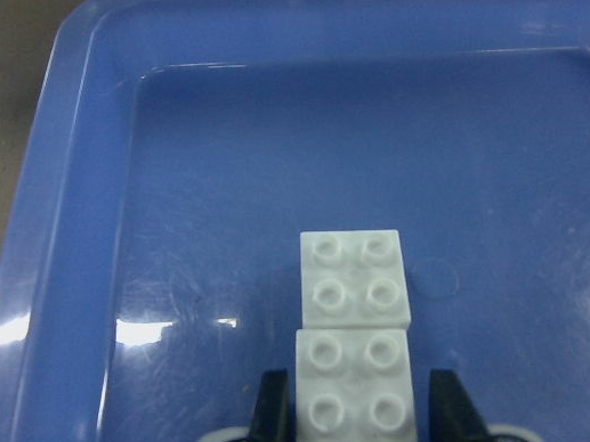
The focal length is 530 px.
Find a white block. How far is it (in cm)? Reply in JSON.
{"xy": [354, 373], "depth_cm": 14.6}
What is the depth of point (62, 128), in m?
0.18
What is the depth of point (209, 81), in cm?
23.7
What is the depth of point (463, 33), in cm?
24.7
